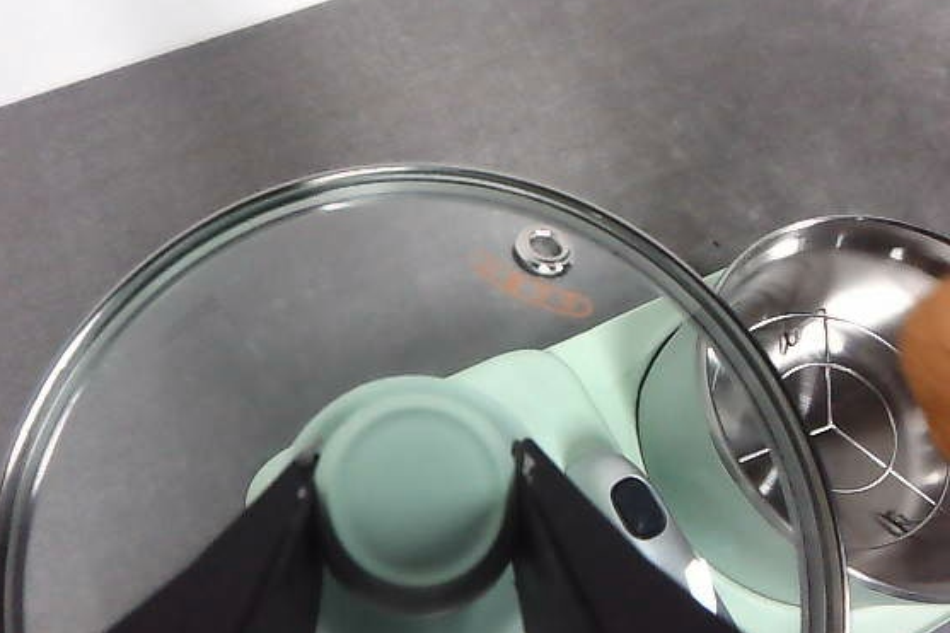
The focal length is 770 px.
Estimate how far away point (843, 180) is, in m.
0.52
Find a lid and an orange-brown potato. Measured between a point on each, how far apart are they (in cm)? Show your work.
Lid: at (156, 485), depth ≈ 41.7 cm
Orange-brown potato: at (925, 335), depth ≈ 36.0 cm
Gap across the image ≈ 38.4 cm
Depth gap = 41.7 − 36.0 = 5.7 cm
Total distance = √(gap across the image² + depth gap²) = √(38.4² + 5.7²) = 38.8 cm
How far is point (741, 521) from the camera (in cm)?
31.0
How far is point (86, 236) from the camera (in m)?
0.48
